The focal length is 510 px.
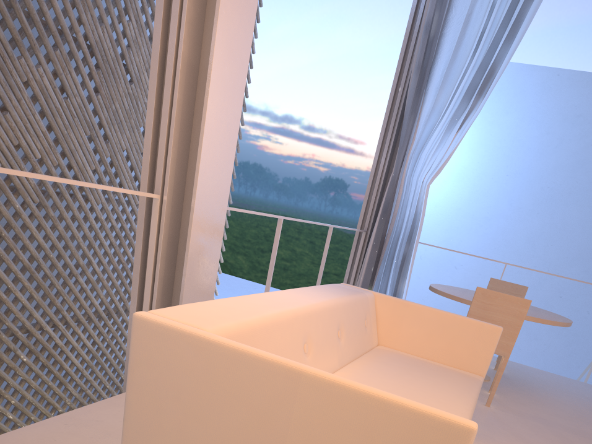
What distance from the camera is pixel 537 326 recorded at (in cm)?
826

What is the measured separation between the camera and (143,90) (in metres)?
3.85

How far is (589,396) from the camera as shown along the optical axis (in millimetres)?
2375

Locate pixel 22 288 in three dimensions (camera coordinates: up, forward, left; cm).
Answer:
(-36, 298, 156)

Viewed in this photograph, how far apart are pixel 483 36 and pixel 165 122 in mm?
2100

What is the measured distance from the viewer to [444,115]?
296 cm

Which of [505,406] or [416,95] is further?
[416,95]

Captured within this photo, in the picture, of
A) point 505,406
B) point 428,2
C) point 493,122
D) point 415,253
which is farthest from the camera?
point 493,122

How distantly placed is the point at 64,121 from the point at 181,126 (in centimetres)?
208

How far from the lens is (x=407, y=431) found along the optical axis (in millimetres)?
572

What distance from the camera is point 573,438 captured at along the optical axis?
1670mm

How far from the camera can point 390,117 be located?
121 inches

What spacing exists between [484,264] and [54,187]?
709cm

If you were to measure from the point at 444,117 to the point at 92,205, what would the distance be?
6.90ft

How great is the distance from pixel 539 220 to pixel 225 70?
809 cm

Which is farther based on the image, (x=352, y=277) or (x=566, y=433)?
(x=352, y=277)

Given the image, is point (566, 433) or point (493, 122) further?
point (493, 122)

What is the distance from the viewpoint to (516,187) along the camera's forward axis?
861 centimetres

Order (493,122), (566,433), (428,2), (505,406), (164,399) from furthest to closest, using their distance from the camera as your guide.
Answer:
(493,122) → (428,2) → (505,406) → (566,433) → (164,399)

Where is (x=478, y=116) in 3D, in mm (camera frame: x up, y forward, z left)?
(1447, 8925, -2757)

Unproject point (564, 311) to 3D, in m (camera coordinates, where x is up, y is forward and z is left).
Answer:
(-1.33, 8.14, -4.21)

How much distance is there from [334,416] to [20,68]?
9.05ft

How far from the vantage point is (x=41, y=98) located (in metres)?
2.98
